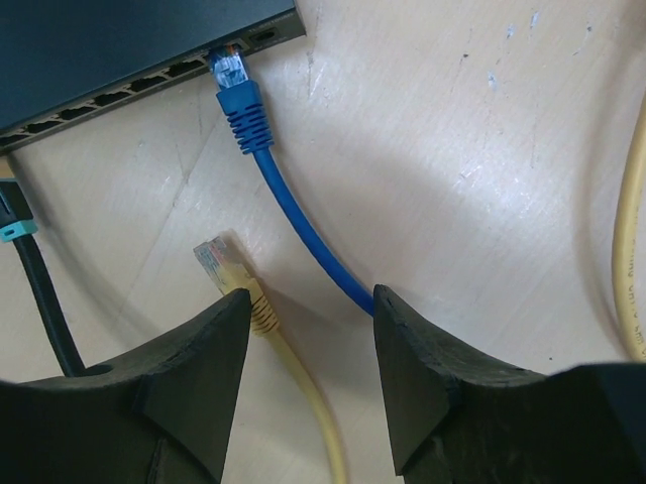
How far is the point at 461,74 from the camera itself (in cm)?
13.9

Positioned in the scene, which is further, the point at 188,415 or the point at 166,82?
the point at 166,82

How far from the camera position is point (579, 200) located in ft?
0.477

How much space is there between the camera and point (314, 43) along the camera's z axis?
0.462 feet

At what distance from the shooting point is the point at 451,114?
143 millimetres

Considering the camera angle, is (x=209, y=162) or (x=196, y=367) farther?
(x=209, y=162)

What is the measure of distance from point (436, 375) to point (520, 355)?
11.3 centimetres

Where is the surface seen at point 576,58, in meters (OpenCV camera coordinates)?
(0.086, -0.064, 0.135)

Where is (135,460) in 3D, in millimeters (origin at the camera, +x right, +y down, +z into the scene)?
(-30, 34, 63)

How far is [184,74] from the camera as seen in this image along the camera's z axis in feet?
0.456

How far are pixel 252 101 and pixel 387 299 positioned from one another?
78 mm

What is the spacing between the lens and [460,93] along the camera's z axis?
141mm

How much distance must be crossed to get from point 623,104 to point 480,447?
140 mm

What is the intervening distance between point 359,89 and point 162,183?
8.4cm

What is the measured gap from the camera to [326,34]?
5.51 inches

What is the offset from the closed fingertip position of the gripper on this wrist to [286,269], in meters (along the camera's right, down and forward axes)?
(-0.010, -0.009, 0.011)

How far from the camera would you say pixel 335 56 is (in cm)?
14.1

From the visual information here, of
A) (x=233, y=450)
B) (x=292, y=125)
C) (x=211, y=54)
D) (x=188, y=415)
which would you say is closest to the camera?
(x=188, y=415)

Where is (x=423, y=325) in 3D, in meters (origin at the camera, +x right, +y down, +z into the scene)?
(0.026, 0.021, 0.103)

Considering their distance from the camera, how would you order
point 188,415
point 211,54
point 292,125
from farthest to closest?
point 292,125 > point 211,54 > point 188,415

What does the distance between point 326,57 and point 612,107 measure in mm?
102

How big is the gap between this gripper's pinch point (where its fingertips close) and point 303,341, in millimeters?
28

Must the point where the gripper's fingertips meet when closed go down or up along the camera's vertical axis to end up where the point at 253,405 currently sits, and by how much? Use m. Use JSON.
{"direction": "down", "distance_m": 0.052}

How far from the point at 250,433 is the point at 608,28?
0.684 feet

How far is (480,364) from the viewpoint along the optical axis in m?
0.078

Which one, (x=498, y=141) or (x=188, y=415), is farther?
(x=498, y=141)

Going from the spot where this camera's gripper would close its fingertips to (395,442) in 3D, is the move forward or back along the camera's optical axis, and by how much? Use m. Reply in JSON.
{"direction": "back", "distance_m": 0.046}
